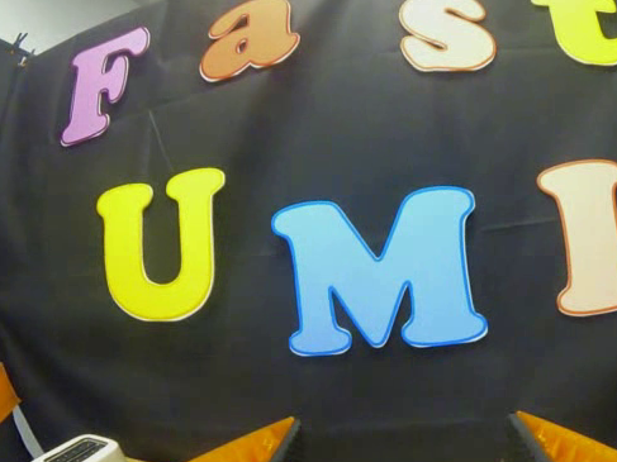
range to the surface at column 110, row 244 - 0.825 m
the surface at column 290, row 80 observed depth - 0.750 m
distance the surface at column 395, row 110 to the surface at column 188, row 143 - 0.420 m
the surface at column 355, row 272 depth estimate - 0.675 m
